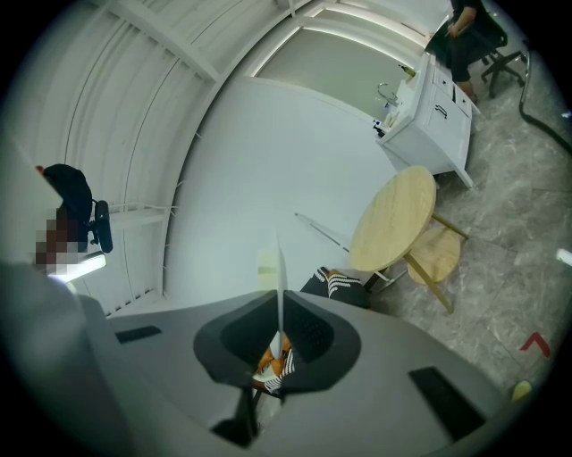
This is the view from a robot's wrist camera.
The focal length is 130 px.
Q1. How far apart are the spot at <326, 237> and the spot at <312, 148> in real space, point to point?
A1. 807 millimetres

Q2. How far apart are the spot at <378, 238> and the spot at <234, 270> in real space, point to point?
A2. 1479 millimetres

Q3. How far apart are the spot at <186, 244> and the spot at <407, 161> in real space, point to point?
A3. 2612 millimetres

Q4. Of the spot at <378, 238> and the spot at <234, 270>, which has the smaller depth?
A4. the spot at <378, 238>

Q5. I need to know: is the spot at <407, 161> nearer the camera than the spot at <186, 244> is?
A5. yes

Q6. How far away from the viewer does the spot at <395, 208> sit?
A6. 491 millimetres

